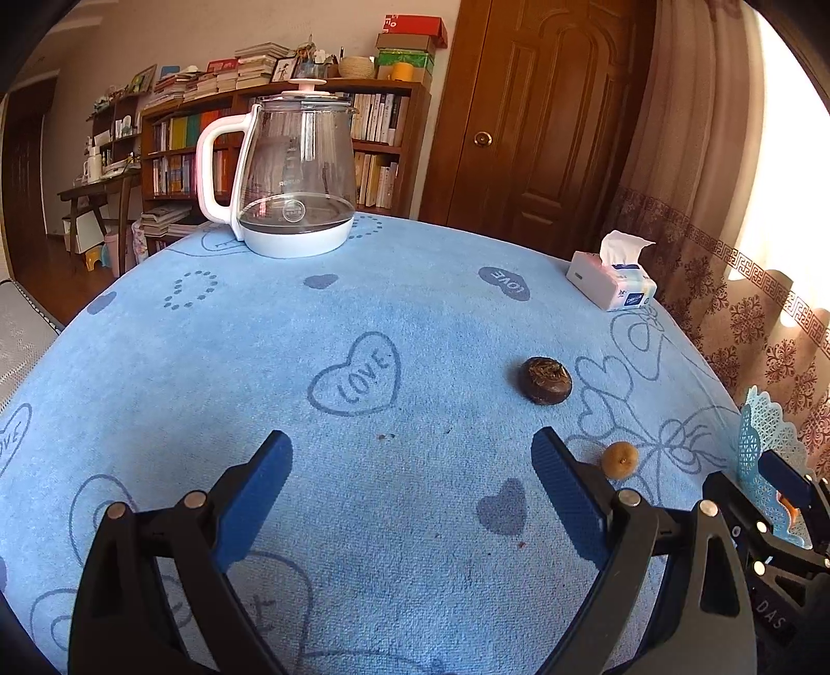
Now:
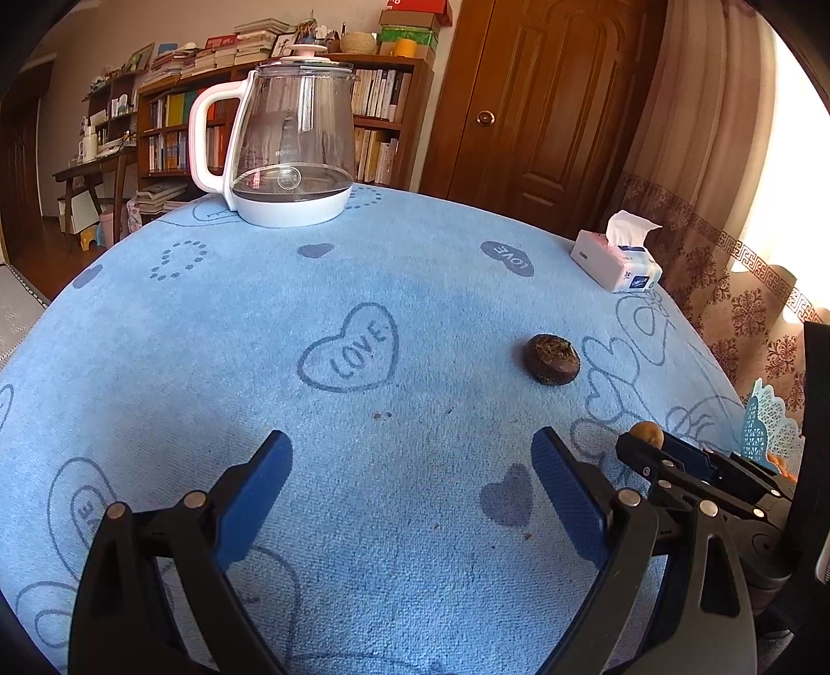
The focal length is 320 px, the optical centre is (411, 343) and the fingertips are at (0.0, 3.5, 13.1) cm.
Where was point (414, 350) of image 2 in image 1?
[415, 375]
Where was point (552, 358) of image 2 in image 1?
[544, 380]
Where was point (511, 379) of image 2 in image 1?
[506, 400]
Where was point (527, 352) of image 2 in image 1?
[522, 374]
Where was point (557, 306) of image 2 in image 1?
[552, 327]
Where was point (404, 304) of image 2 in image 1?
[405, 331]
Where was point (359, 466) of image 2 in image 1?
[365, 482]
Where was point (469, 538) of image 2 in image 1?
[467, 546]
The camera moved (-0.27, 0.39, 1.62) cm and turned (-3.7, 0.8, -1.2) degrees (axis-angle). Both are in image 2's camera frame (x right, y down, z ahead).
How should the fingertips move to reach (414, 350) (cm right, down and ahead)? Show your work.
In image 1: (415, 375)
Lens distortion: small
With the camera's turn undone = (415, 375) rotated by (3.7, -0.8, 1.2) degrees = (410, 354)
Shift in x = 410 - 414 = -4 px, too small to triangulate
Depth ~ 20.7 cm
Right of the camera = (x - centre x) * depth / focal length = (414 - 411) * 20.7 / 320 = 0.2 cm
Down from the camera = (y - centre y) * depth / focal length = (350 - 343) * 20.7 / 320 = 0.5 cm
Offset = (right, down, depth) - fingertips = (0.2, 0.5, 20.7) - (0.0, 3.5, 13.1) = (0.2, -3.0, 7.6) cm
Between the fingers? no
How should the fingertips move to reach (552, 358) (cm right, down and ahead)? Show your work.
In image 1: (544, 380)
Lens distortion: small
With the camera's turn undone = (544, 380) rotated by (3.7, -0.8, 1.2) degrees = (537, 362)
Shift in x = 537 - 552 = -15 px
Pixels from centre = 537 - 411 = 126 px
Depth = (focal length * move right - pixels from centre * move ahead) / shift = (320 * (-0.27) - 126 * 1.62) / (-15) = (-86.4 - 204.12) / (-15) = -290.52 / (-15) = 19.4 cm
Right of the camera ~ 9.2 cm
Down from the camera ~ 1.0 cm
Offset = (right, down, depth) - fingertips = (9.2, 1.0, 19.4) - (0.0, 3.5, 13.1) = (9.2, -2.5, 6.3) cm
Between the fingers? no
